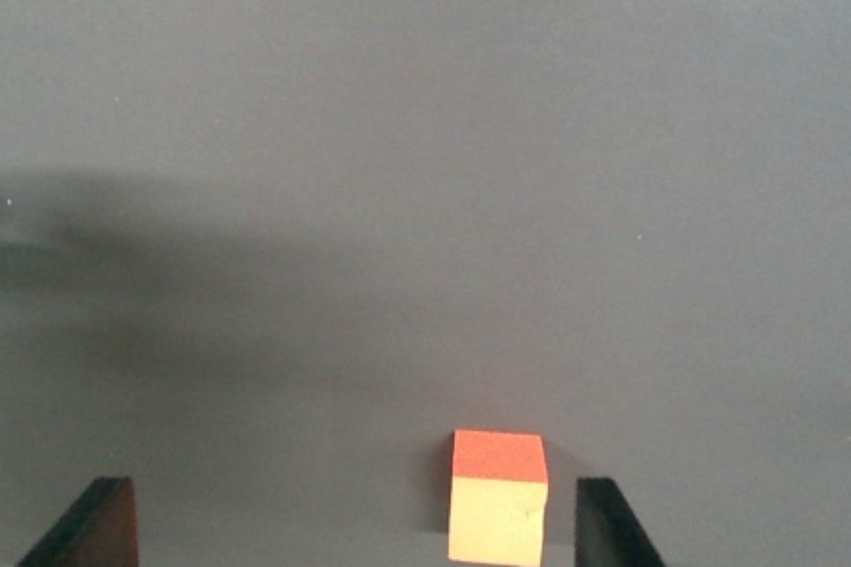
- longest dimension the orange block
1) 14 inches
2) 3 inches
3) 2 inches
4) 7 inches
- 2) 3 inches
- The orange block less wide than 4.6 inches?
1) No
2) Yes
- 2) Yes
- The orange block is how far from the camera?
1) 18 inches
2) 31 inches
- 1) 18 inches
